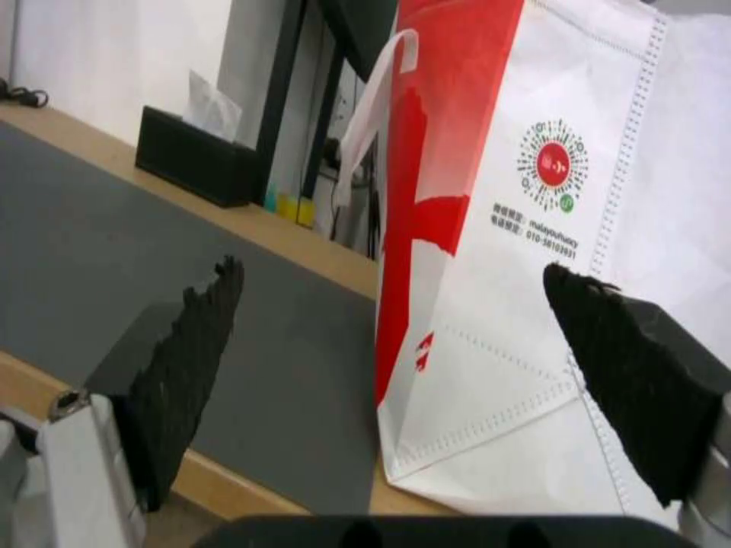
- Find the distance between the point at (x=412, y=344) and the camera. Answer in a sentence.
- The image puts the point at (x=412, y=344) at a depth of 260 mm.
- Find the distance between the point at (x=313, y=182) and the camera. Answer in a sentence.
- The image puts the point at (x=313, y=182) at a depth of 1596 mm.
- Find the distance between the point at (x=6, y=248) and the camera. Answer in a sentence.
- The image puts the point at (x=6, y=248) at a depth of 329 mm.
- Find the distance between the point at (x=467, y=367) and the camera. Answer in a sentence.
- The image puts the point at (x=467, y=367) at a depth of 256 mm.
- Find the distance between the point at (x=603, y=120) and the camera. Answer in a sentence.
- The image puts the point at (x=603, y=120) at a depth of 232 mm.
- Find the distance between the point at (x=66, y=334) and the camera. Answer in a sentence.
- The image puts the point at (x=66, y=334) at a depth of 282 mm.
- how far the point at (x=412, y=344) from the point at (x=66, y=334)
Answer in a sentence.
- distance from the point at (x=412, y=344) to the point at (x=66, y=334) is roughly 266 mm
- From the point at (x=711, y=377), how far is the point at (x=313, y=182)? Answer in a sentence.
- Between the point at (x=711, y=377) and the point at (x=313, y=182), the distance is 1582 mm.
